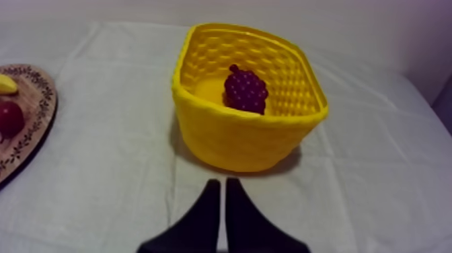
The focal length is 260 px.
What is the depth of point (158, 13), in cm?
56.8
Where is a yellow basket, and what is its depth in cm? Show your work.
Location: (241, 140)
Endpoints: (173, 79), (318, 122)
Size in the image = √((318 − 173)² + (122 − 79)²) = 151 px
Actual size ≈ 15.6 cm
Distance = focal length × actual size / size in the image = 260 × 15.6 / 151 = 26.9 cm
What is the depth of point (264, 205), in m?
0.298
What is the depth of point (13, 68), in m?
0.353
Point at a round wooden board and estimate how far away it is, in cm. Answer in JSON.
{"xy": [35, 98], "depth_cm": 32.3}
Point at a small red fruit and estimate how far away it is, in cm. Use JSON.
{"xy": [11, 114], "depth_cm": 26.1}
